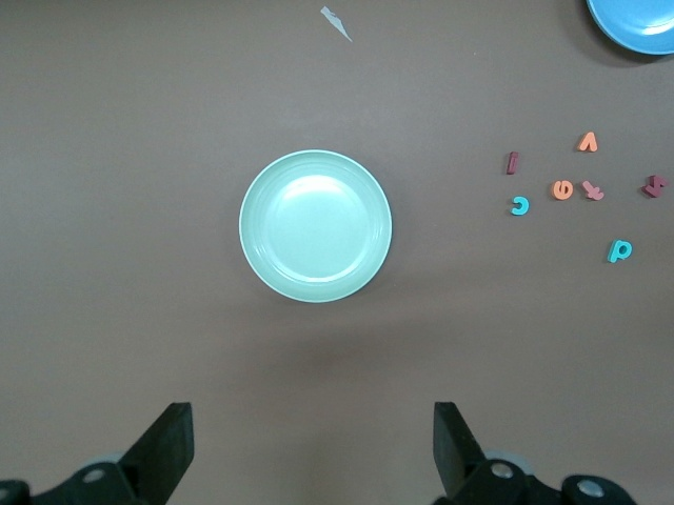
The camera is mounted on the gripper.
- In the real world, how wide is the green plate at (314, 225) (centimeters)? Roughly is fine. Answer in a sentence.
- The breadth of the green plate at (314, 225) is about 20 cm.
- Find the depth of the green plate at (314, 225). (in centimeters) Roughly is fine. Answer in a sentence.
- Measured from the camera, the green plate at (314, 225) is 55 cm away.
